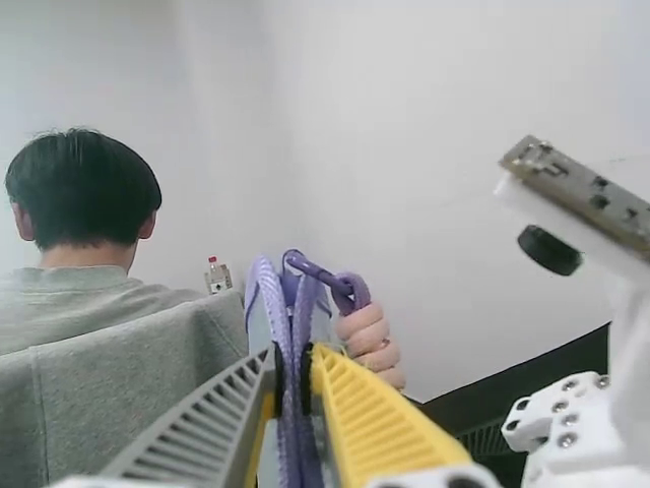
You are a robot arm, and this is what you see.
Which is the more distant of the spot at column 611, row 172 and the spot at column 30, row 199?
the spot at column 611, row 172
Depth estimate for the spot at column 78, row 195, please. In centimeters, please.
60.1cm
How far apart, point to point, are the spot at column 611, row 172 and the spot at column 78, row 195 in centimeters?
75.0cm
